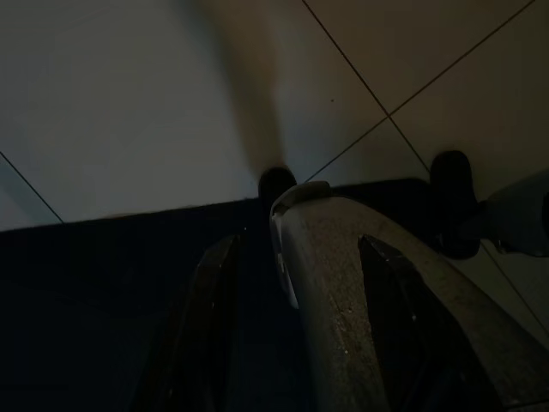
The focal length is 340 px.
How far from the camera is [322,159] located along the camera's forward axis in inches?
22.93

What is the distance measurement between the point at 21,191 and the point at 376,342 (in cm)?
67.7

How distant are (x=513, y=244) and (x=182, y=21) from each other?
1.832ft

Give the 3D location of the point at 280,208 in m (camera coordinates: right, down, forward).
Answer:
(0.005, 0.001, 0.291)

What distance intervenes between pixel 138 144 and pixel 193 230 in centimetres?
17.0

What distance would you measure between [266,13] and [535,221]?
1.509 feet

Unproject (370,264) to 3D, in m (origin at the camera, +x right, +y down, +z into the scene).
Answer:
(0.029, 0.018, 0.104)

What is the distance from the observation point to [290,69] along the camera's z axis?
55.3cm

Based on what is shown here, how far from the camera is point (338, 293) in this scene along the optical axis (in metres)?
0.127

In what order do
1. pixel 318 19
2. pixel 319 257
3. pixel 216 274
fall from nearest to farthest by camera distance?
pixel 216 274
pixel 319 257
pixel 318 19

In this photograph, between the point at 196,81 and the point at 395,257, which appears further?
the point at 196,81

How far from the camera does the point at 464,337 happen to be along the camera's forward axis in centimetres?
7.2

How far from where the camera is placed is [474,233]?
508 millimetres

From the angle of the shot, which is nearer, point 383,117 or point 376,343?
point 376,343

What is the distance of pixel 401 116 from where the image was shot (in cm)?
57.1

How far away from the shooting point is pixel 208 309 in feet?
0.246

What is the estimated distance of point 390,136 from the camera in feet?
1.899

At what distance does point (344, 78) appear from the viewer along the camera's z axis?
55.7 centimetres

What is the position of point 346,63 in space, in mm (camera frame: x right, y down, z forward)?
(114, -231, 551)

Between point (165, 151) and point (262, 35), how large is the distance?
24.3 cm

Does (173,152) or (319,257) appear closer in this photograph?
(319,257)

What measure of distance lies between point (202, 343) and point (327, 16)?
57.5 centimetres

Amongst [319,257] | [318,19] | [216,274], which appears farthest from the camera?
[318,19]
